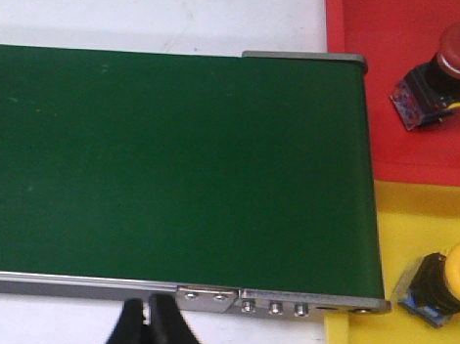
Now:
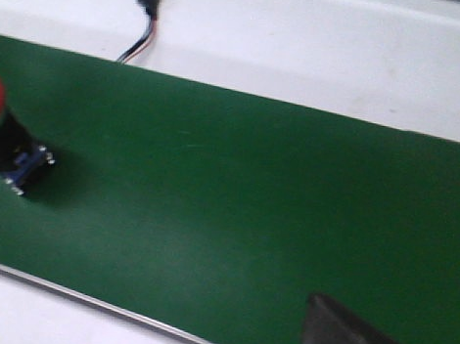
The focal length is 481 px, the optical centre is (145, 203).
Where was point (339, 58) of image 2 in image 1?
[143, 11]
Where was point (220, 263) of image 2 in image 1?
[48, 206]
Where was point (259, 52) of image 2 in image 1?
[71, 17]
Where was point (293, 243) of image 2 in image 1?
[110, 174]
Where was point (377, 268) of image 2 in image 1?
[184, 178]
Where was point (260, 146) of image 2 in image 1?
[68, 93]
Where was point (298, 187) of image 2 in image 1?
[107, 123]
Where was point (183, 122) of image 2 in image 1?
out of view
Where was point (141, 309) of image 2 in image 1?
out of view
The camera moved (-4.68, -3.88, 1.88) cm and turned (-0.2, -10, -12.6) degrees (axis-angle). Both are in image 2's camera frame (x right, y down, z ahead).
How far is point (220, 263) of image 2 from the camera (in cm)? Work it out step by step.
In image 1: (48, 206)
Lens distortion: small
Without the rotation = (48, 206) rotated by (0.2, 10, 12.6) degrees = (134, 193)
Disparity in x = 134 − 220 = -86 px
Pixels from centre = 134 − 145 = -11 px
Depth = (focal length × move right − pixels from centre × move ahead) ÷ disparity = (481 × (-4.68) − (-11) × 1.88) ÷ (-86) = (-2251.08 − (-20.68)) ÷ (-86) = -2230.4 ÷ (-86) = 25.9 cm
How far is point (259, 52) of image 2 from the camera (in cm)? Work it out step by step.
In image 1: (71, 17)
Lens distortion: small
Without the rotation = (71, 17) rotated by (0.2, 10, 12.6) degrees = (197, 13)
Disparity in x = 197 − 259 = -62 px
Pixels from centre = 197 − 145 = 52 px
Depth = (focal length × move right − pixels from centre × move ahead) ÷ disparity = (481 × (-4.68) − 52 × 1.88) ÷ (-62) = (-2251.08 − 97.76) ÷ (-62) = -2348.84 ÷ (-62) = 37.9 cm
